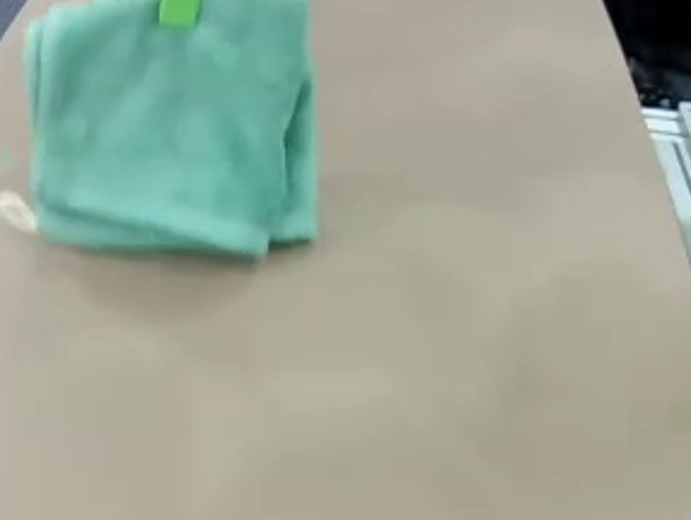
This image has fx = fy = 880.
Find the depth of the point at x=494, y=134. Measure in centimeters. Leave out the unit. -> 70.3
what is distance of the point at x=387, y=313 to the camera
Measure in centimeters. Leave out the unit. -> 56.1
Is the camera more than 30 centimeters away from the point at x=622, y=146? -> Yes
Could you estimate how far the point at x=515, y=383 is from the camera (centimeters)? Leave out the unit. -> 52.5
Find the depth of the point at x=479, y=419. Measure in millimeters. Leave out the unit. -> 504
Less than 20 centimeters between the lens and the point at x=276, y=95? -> No
